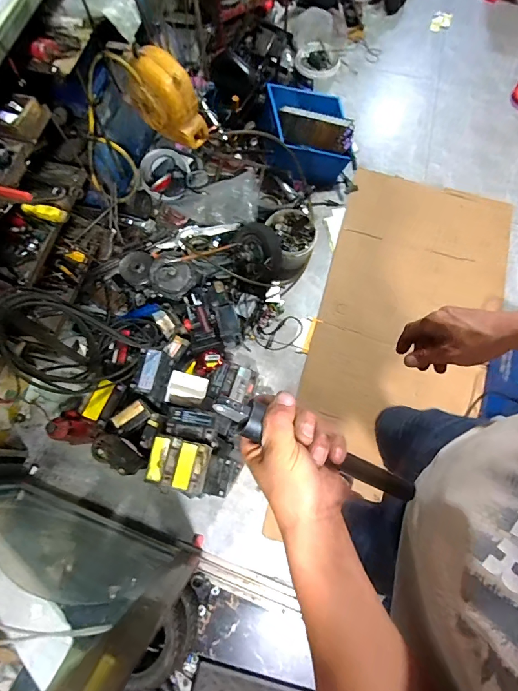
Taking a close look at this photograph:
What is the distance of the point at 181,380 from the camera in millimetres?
1220

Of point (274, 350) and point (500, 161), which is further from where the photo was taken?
point (500, 161)

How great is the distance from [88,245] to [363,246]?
1092mm

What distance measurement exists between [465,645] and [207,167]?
175.1 centimetres

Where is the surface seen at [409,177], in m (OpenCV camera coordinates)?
(0.696, -0.776, 1.709)

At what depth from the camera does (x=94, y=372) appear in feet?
4.497

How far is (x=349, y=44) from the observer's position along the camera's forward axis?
1912 millimetres

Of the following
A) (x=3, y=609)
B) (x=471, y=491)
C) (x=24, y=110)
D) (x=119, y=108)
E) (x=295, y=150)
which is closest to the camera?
(x=471, y=491)

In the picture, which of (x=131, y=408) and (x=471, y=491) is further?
(x=131, y=408)

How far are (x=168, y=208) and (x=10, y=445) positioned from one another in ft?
3.537

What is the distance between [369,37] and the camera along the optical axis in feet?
6.407

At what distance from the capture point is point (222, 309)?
1.390 m

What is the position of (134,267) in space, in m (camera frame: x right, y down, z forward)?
(-0.499, -0.311, 1.480)

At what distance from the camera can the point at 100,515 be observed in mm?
1231

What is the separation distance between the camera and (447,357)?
1.533ft

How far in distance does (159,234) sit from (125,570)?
124.2cm

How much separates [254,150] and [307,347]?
2.899 ft

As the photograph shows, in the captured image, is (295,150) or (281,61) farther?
(281,61)

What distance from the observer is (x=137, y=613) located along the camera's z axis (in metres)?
0.983

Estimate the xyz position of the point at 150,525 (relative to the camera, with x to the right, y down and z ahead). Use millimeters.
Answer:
(-370, 613, 1258)

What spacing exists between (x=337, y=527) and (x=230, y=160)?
1.616 m

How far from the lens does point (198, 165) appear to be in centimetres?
157.5

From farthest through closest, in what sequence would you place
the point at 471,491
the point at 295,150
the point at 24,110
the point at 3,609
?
the point at 295,150 > the point at 3,609 > the point at 24,110 > the point at 471,491
